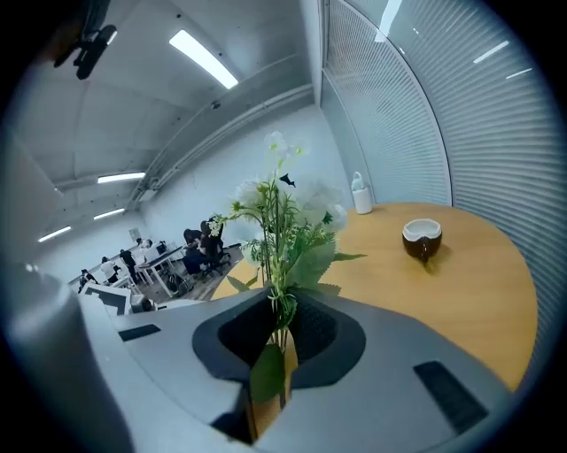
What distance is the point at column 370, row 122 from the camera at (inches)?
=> 34.3
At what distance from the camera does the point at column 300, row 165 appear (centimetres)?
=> 265.9
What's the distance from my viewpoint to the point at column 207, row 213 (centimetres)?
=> 352.4
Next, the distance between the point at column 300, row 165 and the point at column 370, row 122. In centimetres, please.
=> 186.8
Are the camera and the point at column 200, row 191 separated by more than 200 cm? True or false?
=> true
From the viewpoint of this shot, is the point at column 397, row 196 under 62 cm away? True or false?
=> false
